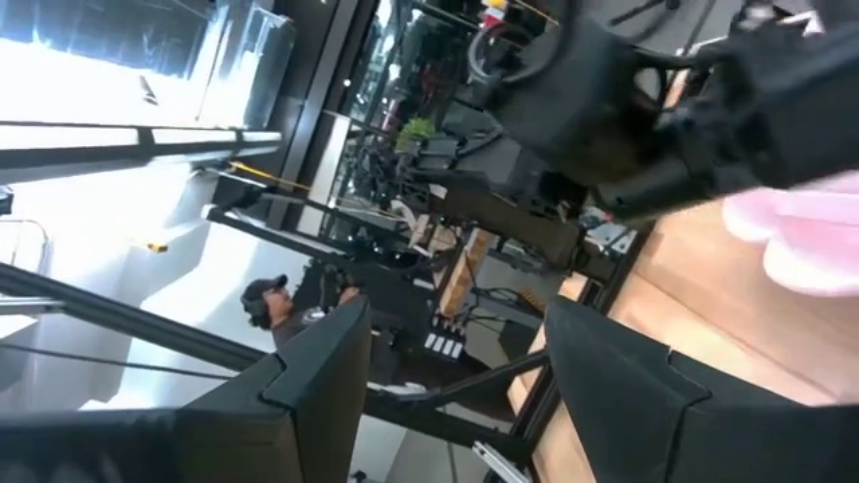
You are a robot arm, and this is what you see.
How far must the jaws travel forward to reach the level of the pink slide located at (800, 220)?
23.8 centimeters.
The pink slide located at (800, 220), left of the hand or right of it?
Right.
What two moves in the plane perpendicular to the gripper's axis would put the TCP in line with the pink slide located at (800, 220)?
29.1 centimeters to the right and 5.5 centimeters down.
